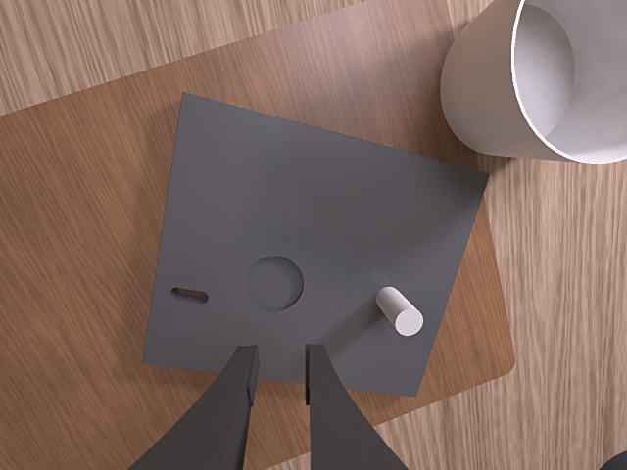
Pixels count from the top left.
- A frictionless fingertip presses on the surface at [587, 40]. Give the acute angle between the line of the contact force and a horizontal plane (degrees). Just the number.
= 5
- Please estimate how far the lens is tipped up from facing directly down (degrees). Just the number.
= 14
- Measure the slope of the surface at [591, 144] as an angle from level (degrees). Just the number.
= 85
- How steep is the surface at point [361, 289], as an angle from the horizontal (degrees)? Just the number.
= 0
